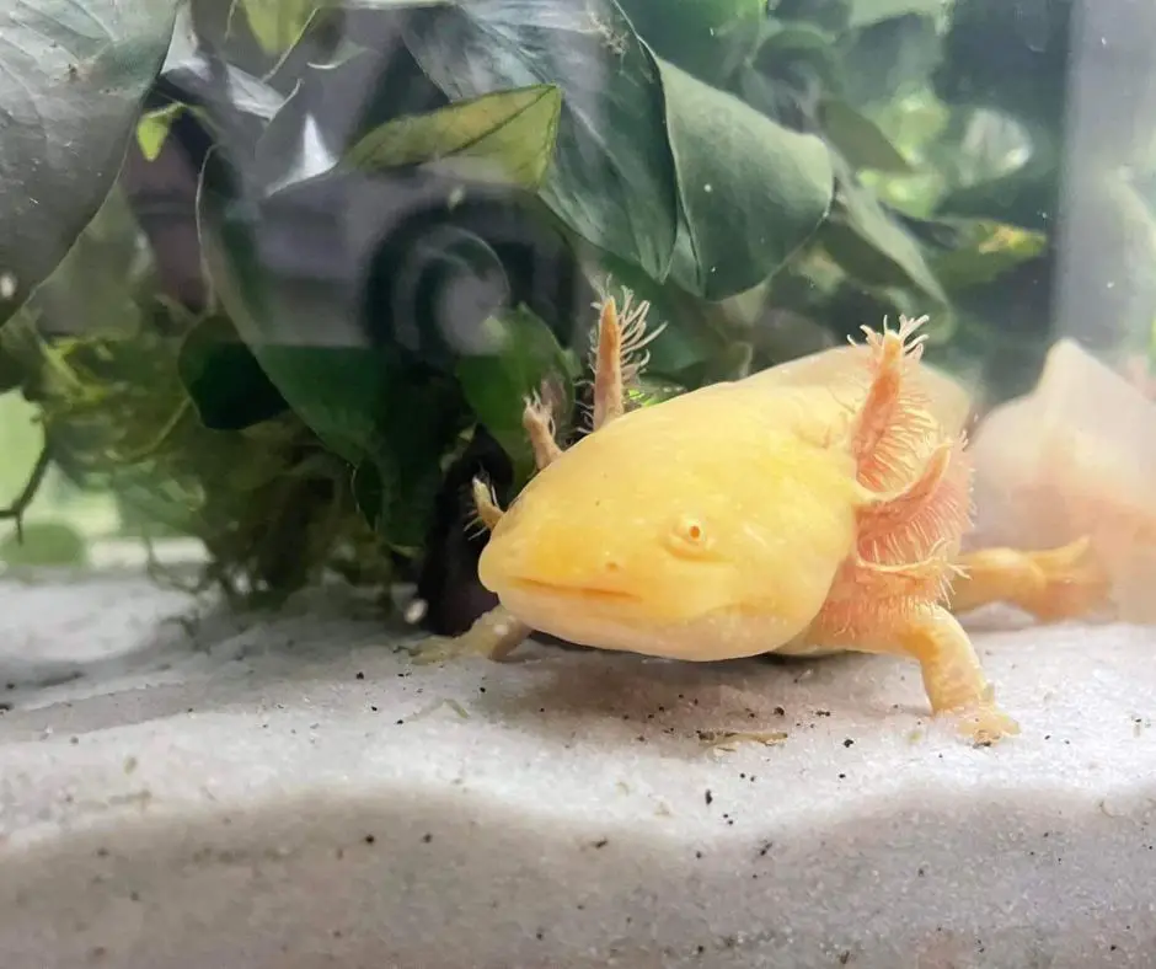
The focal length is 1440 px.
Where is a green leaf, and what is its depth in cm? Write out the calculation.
Location: (333, 368)
Edge pixels: (201, 183), (433, 497)
Apparent size = sqrt((433 - 201)**2 + (497 - 183)**2) = 390 px
Real size ~ 5.5 cm
Depth = focal length * real size / apparent size = 1440 * 5.5 / 390 = 20.3 cm
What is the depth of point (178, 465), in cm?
23.2
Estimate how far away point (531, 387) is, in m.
0.211
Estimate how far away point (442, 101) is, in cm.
19.4
